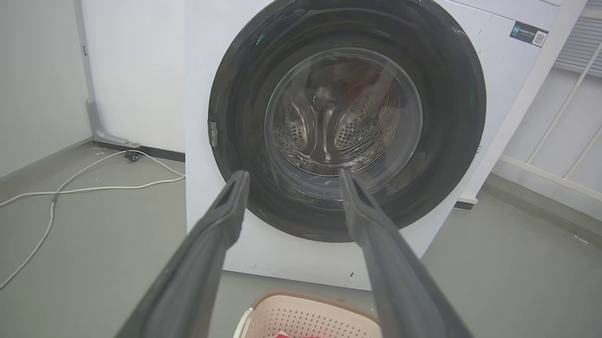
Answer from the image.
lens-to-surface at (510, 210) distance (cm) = 132.4
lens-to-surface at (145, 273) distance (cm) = 61.8
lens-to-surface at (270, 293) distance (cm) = 47.6
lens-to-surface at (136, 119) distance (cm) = 104.3
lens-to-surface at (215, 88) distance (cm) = 39.1
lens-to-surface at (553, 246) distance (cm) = 106.5
